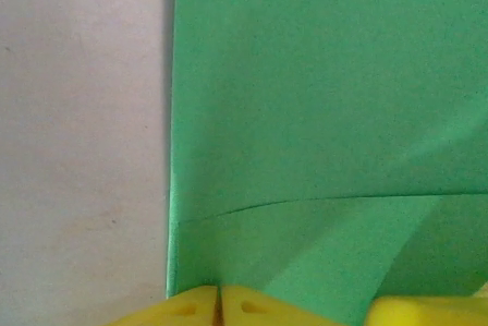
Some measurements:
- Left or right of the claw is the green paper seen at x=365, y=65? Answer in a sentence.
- For alignment with the green paper seen at x=365, y=65, the direction of travel is right.
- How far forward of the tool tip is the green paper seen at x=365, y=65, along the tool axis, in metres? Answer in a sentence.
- The along-axis distance from the fingertips to the green paper seen at x=365, y=65 works out to 0.029 m.
